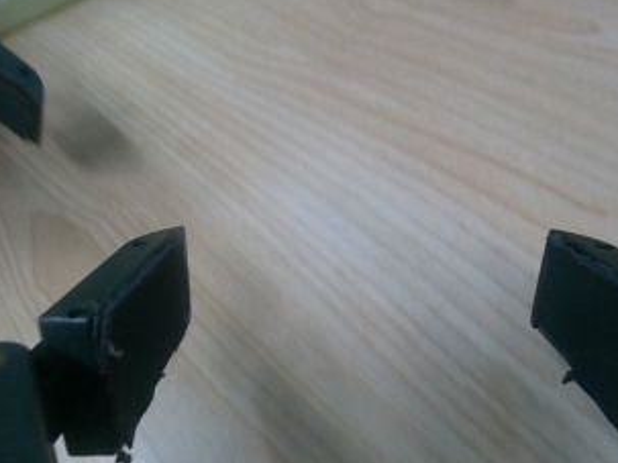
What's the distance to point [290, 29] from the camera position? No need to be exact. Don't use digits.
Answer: Twenty-two centimetres.
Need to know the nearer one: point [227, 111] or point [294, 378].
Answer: Point [294, 378].
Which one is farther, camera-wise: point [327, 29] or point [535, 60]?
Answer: Point [327, 29].
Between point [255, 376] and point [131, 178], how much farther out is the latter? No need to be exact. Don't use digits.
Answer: Five centimetres.
